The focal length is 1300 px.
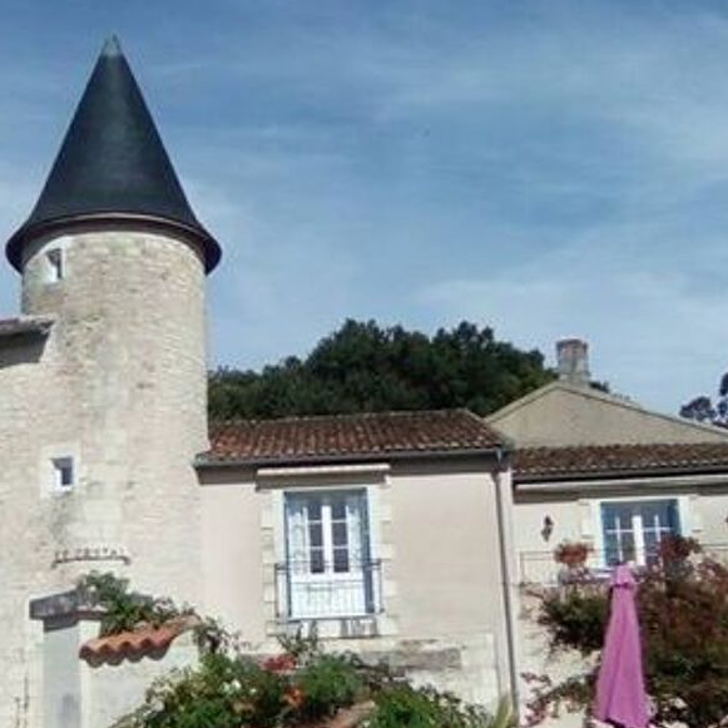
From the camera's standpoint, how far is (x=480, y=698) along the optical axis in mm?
17856

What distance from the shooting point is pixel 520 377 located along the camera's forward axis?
4172 centimetres

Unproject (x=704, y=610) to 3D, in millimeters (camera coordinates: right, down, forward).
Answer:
(4345, 3161, 16784)

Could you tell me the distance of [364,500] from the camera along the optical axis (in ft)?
63.3

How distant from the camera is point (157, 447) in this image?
60.7 feet

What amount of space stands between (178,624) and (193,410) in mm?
10912

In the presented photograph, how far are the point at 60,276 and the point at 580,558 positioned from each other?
8.80m

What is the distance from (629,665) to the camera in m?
10.6

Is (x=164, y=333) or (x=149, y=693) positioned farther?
(x=164, y=333)

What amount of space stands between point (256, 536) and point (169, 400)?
94.1 inches

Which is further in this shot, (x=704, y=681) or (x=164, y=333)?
(x=164, y=333)

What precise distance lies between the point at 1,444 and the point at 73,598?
10311mm

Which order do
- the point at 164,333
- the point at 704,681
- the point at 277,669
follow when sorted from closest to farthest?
the point at 277,669 < the point at 704,681 < the point at 164,333

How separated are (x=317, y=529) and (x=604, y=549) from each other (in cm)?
442

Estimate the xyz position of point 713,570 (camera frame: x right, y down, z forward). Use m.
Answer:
(4.70, 2.79, 17.72)

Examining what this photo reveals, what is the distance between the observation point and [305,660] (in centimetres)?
877

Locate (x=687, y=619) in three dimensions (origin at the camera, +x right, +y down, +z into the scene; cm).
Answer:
(409, 324, 1662)

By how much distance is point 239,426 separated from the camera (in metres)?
21.5

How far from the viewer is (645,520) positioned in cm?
2008

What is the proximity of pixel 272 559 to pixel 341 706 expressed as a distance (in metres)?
11.1

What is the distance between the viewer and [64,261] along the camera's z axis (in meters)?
19.2

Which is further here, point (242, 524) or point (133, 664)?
point (242, 524)

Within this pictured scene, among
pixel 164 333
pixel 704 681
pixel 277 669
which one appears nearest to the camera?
pixel 277 669
